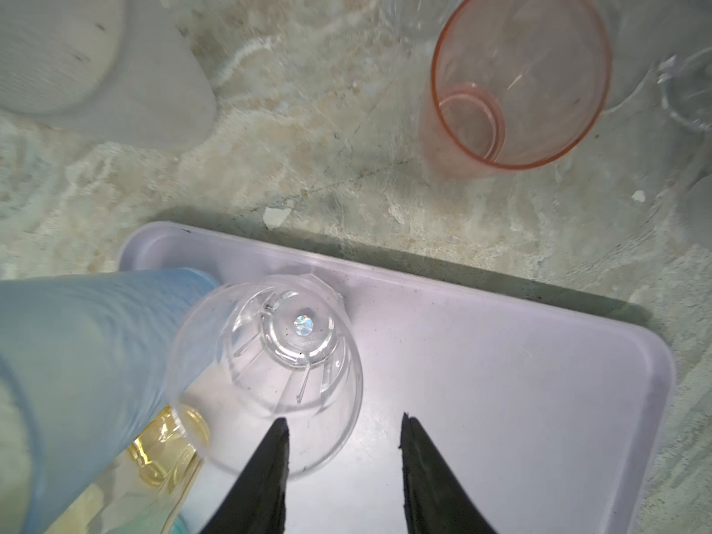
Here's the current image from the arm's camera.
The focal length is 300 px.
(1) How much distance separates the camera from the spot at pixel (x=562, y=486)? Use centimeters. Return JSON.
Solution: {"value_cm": 22.5}
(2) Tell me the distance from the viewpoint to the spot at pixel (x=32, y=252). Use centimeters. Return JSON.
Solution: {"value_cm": 21.1}
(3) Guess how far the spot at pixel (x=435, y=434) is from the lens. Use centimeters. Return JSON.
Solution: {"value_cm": 22.1}
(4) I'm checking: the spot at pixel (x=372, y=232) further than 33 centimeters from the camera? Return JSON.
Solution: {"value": false}
